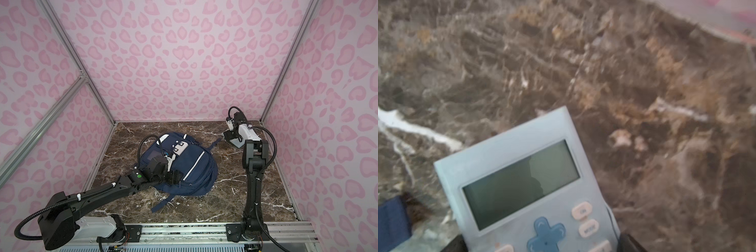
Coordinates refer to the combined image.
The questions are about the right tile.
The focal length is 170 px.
### In this image, how far are the gripper's fingertips from the calculator at pixel (521, 182) (centimetres)? Roughly is fine.
3 cm

